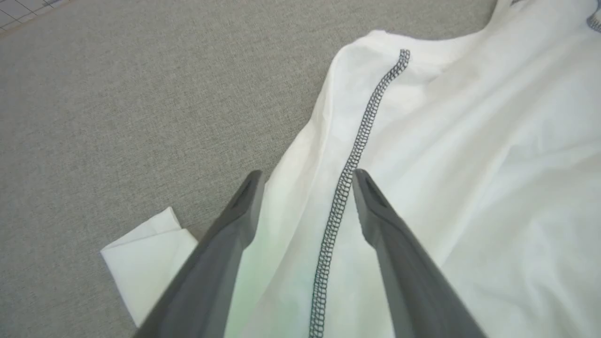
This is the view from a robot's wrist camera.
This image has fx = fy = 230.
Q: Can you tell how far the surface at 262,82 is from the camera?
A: 170 mm
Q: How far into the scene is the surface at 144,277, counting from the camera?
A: 145 mm
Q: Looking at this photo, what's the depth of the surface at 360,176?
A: 111 mm
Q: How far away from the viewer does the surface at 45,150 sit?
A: 173 mm
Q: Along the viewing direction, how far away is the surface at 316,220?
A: 134 mm
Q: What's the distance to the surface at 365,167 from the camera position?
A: 142 mm
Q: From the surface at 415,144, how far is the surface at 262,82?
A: 114 mm
